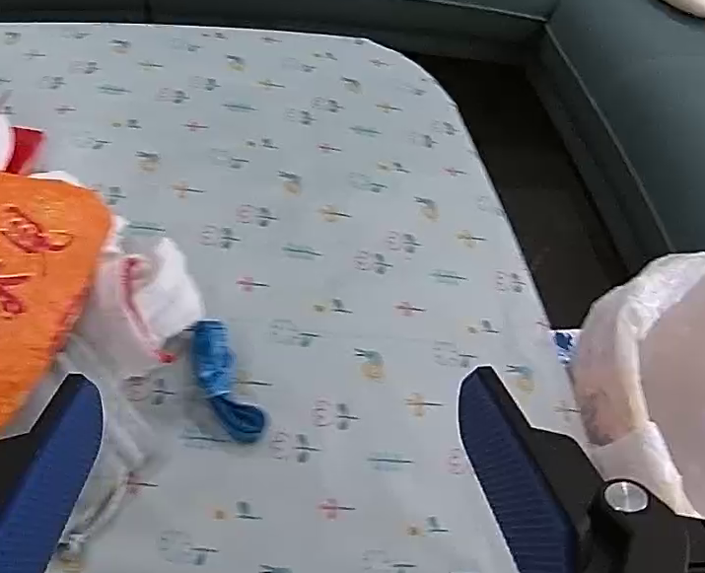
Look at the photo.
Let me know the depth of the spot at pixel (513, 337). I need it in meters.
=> 0.380 m.
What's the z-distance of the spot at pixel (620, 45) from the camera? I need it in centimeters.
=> The spot at pixel (620, 45) sits about 83.3 cm away.
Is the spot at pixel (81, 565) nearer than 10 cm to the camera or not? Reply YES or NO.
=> NO
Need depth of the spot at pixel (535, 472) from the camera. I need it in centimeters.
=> Close to 9.1 cm.
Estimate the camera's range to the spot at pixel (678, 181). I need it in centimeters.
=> Maybe 71.5 cm.
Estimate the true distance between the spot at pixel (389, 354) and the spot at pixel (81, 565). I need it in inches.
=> Around 8.0 in.
